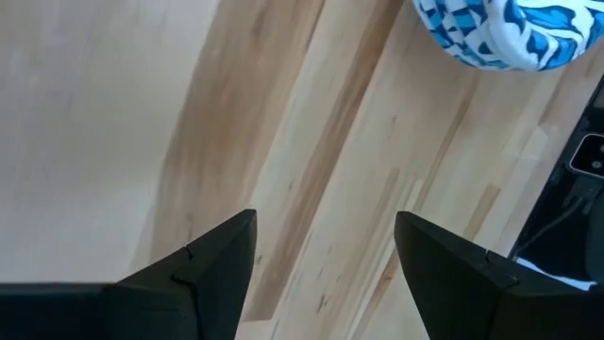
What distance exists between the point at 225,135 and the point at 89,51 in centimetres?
5.6

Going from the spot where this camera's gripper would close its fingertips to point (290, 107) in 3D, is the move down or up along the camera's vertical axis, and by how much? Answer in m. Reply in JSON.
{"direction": "up", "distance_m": 0.051}

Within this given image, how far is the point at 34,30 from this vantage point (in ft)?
0.31

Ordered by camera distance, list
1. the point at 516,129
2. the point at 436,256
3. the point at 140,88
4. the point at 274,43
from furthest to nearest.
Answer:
the point at 516,129, the point at 274,43, the point at 140,88, the point at 436,256

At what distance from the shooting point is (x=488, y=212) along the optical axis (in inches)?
11.73

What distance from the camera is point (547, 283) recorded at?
0.06 m

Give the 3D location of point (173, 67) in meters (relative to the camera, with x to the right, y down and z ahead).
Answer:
(-0.050, -0.040, 0.116)

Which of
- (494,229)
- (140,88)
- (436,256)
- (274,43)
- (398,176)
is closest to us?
(436,256)

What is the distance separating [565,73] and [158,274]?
377mm

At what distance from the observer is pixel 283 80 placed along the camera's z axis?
14.1 cm

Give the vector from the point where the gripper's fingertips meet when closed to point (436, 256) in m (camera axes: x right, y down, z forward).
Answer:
(0.025, 0.003, -0.029)

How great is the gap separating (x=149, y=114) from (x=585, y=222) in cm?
44.4

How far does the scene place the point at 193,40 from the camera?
4.59 inches

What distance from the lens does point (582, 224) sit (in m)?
0.34

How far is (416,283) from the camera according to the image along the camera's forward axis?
91 mm

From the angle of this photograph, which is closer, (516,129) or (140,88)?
(140,88)

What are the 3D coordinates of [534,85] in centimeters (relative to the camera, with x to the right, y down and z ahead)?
(20.1, -7.6, 26.4)

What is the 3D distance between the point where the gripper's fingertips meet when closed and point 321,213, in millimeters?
72

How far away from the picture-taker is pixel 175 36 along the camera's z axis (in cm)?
11.3

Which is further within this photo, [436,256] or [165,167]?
[165,167]

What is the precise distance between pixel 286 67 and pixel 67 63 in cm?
8.2

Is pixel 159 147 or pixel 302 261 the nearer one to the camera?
pixel 159 147

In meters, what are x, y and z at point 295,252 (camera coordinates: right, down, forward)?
(-0.005, 0.047, 0.181)

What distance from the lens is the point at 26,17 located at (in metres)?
0.09

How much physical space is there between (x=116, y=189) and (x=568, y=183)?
43.4cm

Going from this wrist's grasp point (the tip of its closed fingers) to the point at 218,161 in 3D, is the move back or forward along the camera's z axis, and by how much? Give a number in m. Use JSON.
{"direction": "forward", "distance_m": 0.028}

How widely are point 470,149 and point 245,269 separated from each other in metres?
0.22
